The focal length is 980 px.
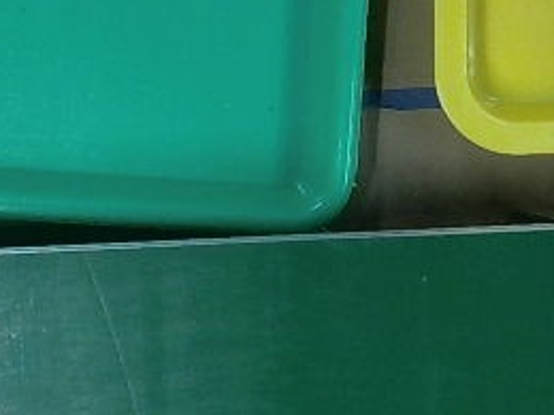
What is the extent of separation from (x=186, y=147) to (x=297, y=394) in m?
0.13

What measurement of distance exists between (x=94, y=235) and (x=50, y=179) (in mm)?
31

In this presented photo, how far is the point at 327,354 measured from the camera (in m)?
0.40

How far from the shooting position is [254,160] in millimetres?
457

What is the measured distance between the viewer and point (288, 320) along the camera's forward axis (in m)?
0.40

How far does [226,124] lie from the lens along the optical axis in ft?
1.49

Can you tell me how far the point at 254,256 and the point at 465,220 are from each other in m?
0.12

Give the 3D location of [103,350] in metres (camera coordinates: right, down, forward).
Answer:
(-0.069, 0.057, 0.395)

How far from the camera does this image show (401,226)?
0.46 m

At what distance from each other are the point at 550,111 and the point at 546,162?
28mm

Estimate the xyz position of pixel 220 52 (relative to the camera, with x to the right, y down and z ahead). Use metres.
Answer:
(-0.025, -0.070, 0.453)

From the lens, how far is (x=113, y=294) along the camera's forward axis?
393 millimetres

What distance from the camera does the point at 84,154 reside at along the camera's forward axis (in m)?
0.45

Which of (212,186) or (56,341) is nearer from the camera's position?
(56,341)

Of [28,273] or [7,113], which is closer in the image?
[28,273]

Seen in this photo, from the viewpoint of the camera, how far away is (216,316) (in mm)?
395

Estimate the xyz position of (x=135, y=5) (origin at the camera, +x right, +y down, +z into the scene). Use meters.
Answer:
(-0.062, -0.089, 0.450)

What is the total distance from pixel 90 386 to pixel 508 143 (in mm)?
206

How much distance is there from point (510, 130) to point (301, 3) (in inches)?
4.34

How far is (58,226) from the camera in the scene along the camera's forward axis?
45.2cm
